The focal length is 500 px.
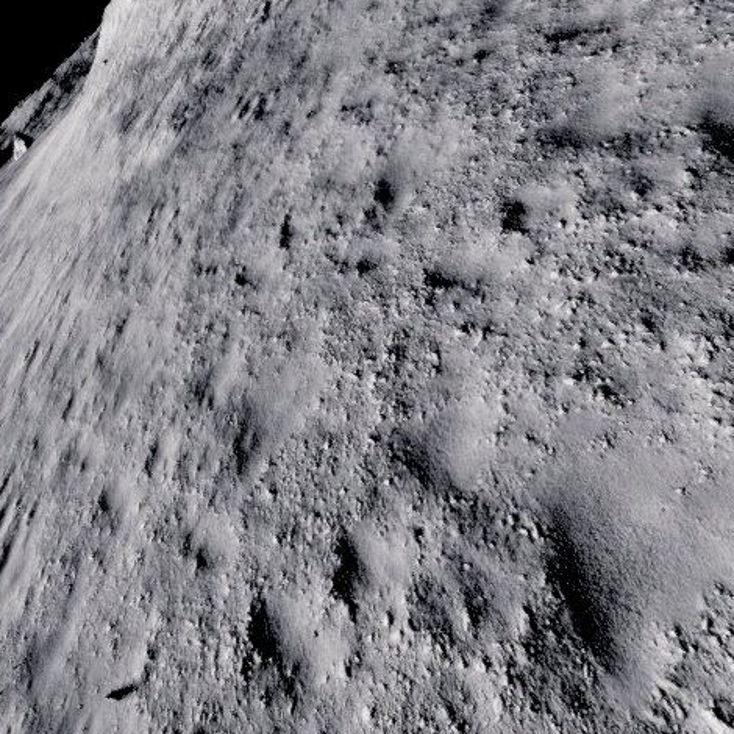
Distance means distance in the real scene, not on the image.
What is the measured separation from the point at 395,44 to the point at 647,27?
5.45 metres

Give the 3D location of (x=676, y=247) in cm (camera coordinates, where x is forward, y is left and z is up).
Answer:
(433, -262, 100)

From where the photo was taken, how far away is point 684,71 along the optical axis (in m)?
5.41

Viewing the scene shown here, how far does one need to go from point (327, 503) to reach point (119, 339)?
7.47 m

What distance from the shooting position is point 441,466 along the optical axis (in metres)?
4.42

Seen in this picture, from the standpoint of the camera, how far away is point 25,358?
13.9 m

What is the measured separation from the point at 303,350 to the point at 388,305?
1281 millimetres

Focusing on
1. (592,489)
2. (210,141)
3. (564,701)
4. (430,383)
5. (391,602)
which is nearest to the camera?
(564,701)

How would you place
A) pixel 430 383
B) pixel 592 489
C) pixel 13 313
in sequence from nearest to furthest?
pixel 592 489, pixel 430 383, pixel 13 313

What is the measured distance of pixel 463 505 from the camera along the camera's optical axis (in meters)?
4.10

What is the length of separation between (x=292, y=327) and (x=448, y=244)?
2.37 metres

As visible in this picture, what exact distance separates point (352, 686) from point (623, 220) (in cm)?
471

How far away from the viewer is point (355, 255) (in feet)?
23.0

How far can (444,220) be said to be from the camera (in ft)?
20.7

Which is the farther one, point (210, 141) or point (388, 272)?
point (210, 141)

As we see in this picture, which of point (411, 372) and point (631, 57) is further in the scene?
point (631, 57)

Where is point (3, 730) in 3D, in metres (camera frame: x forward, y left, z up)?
(5.80, 4.44, -4.44)

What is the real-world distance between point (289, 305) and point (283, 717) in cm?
505

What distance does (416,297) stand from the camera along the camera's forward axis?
583cm

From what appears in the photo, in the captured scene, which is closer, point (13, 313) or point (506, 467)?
point (506, 467)

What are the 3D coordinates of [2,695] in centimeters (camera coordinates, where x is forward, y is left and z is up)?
(619, 473, -428)

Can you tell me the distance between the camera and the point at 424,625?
3.74 metres

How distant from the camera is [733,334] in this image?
3690 mm
